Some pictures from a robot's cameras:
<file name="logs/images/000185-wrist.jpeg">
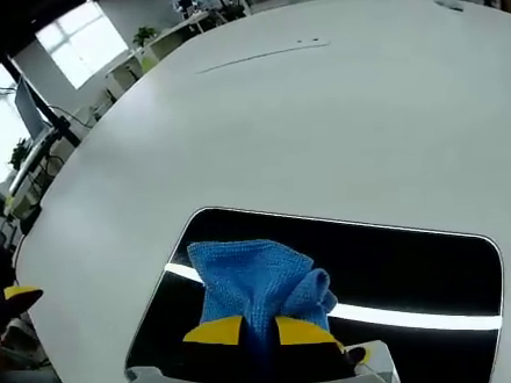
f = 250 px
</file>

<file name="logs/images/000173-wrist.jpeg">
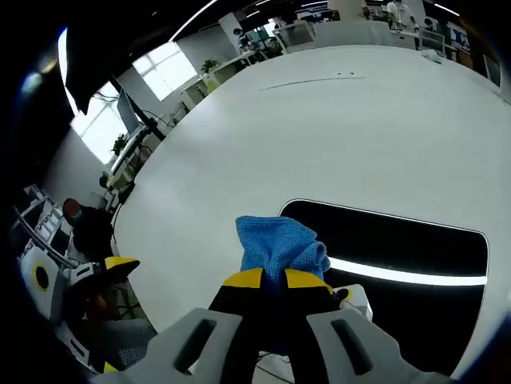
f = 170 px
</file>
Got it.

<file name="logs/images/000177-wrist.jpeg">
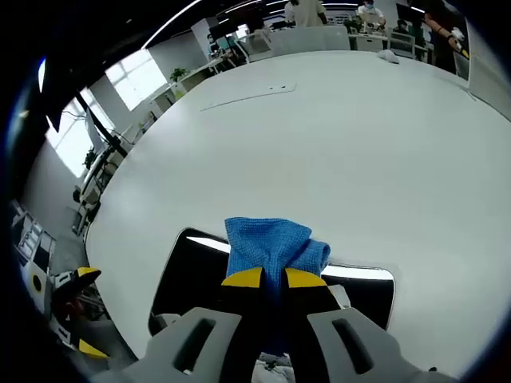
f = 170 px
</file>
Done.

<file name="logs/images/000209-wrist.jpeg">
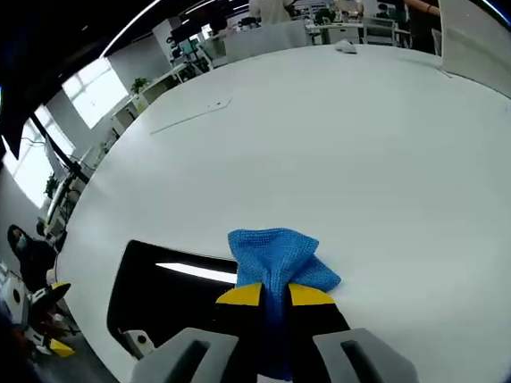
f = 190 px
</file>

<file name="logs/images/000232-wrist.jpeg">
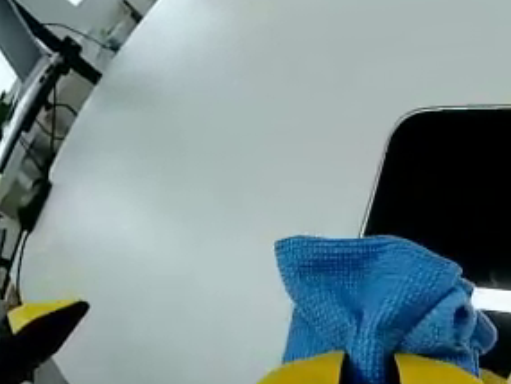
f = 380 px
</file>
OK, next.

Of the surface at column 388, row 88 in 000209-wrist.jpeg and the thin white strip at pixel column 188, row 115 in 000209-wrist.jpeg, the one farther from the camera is the thin white strip at pixel column 188, row 115 in 000209-wrist.jpeg.
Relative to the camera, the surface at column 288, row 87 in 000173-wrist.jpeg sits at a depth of 0.357 m.
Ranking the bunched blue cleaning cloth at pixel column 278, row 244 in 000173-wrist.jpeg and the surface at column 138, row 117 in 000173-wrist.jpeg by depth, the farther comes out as the surface at column 138, row 117 in 000173-wrist.jpeg.
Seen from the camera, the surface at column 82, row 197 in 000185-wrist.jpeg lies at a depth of 0.342 m.
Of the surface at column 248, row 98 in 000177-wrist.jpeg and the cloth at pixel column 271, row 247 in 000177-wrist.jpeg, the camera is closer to the cloth at pixel column 271, row 247 in 000177-wrist.jpeg.
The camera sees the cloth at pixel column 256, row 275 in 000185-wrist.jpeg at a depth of 0.112 m.
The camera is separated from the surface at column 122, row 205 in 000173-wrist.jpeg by 0.459 m.
